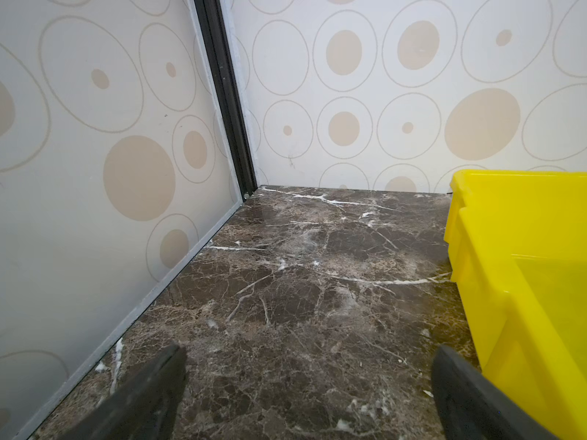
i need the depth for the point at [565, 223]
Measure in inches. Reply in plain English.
The point at [565, 223] sits 9.4 inches from the camera.

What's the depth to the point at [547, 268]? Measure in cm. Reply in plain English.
The camera is separated from the point at [547, 268] by 24.9 centimeters.

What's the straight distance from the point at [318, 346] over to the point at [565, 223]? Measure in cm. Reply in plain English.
The segment joining the point at [318, 346] and the point at [565, 223] has a length of 27.9 centimeters.

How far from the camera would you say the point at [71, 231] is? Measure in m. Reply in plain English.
From the viewpoint of this photo, the point at [71, 231] is 0.272 meters away.

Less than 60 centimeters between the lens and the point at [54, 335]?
Yes

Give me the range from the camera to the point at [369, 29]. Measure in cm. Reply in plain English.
The point at [369, 29] lies at roughly 37.2 centimeters from the camera.

